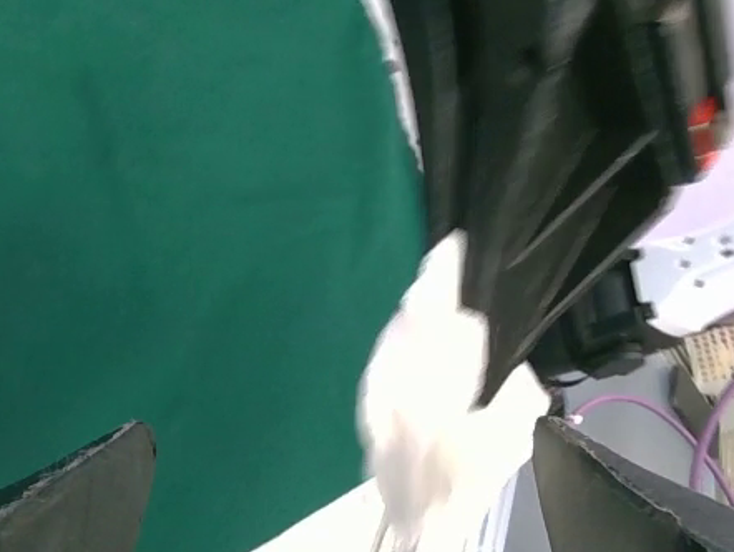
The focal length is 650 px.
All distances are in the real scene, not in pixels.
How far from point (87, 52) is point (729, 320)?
455 millimetres

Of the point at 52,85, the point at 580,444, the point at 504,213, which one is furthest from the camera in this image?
the point at 52,85

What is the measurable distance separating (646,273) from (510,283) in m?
0.370

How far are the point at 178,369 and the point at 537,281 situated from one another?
0.228 metres

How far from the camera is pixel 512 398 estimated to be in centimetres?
17.5

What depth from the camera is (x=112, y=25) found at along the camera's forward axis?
0.380m

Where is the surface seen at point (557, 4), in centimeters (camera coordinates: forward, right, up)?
(12.3, 3.6, 5.1)

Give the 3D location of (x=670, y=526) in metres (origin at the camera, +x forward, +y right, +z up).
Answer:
(0.083, 0.040, -0.033)

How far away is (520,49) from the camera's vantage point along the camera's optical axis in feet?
0.429

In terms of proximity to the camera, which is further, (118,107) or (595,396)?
(595,396)

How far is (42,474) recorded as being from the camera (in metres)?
0.109

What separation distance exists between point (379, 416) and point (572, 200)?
68mm

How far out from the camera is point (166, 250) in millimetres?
354

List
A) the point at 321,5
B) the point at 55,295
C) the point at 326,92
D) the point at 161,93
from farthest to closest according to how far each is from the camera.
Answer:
the point at 321,5 > the point at 326,92 > the point at 161,93 > the point at 55,295

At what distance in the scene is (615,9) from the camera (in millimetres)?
134

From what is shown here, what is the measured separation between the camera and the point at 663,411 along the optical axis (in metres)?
0.808

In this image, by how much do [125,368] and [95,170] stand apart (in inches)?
4.12

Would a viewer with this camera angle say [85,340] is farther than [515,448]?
Yes

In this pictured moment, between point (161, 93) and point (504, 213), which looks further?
point (161, 93)

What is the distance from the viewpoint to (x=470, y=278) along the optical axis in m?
0.147

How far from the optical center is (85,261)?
31.7cm

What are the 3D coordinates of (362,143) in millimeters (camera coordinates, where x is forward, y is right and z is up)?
(523, -3, 104)

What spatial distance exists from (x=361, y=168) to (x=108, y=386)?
27.3 centimetres
